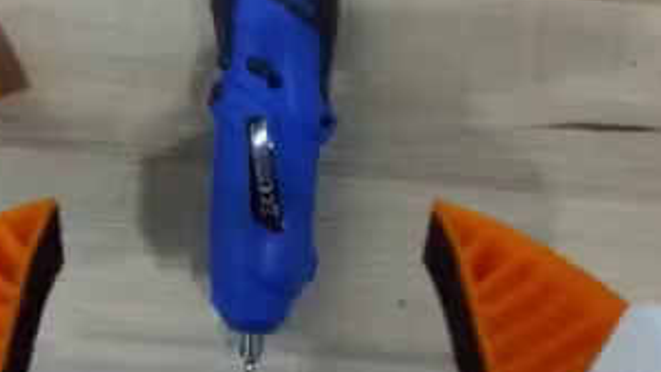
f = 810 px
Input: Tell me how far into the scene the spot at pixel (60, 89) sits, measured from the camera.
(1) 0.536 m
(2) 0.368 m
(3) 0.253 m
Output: 2
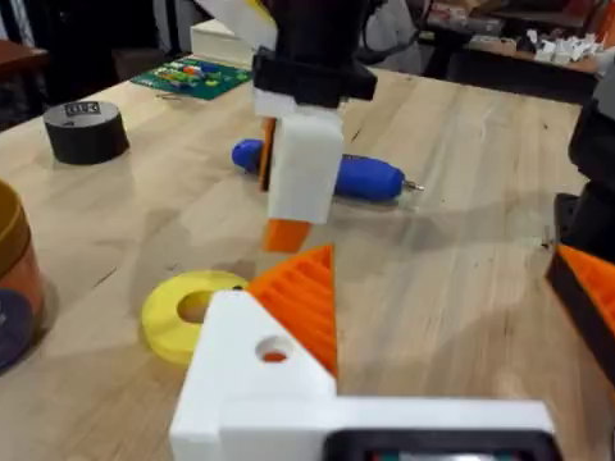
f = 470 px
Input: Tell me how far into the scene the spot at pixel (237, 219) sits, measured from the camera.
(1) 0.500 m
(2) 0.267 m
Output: 1
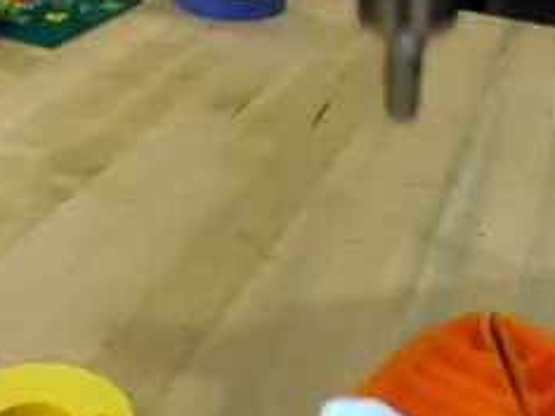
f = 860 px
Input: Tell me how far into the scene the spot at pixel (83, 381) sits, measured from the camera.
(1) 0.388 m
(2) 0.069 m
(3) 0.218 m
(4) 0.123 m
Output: 1
